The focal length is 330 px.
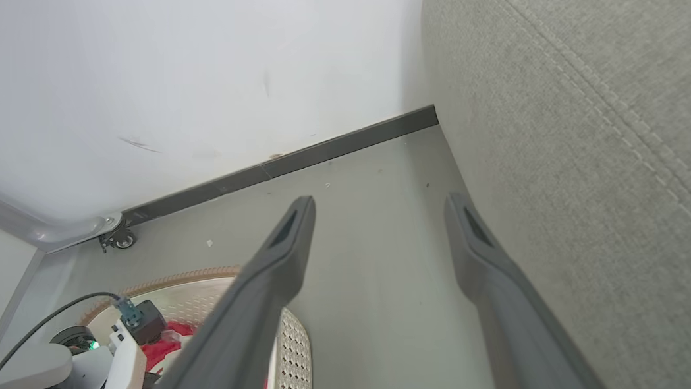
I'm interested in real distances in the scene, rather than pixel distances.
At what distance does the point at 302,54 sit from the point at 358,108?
5.20 inches

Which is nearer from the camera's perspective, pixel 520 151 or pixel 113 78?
pixel 520 151

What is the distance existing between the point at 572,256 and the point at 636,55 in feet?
0.284

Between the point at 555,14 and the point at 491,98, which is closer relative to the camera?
the point at 555,14

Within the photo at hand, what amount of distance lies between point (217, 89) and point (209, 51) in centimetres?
6.3

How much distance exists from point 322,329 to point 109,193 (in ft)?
1.677

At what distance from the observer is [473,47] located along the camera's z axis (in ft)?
0.713

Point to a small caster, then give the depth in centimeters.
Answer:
[121, 239], 67.9 centimeters

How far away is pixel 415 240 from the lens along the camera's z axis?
480 millimetres

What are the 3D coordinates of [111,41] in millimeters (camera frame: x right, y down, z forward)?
(-303, -198, 423)

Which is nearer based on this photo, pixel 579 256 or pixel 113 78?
pixel 579 256

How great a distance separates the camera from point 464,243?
8.4 cm

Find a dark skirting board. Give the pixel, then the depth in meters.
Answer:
(334, 149), 0.615 meters

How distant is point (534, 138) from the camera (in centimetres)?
16.0

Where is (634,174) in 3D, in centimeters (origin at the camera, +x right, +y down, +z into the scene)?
(10.6, -0.7, 11.1)

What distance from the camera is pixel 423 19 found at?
1.113 ft

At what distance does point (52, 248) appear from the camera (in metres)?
0.666

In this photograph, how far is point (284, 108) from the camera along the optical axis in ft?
1.754

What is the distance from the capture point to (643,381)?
0.110 meters
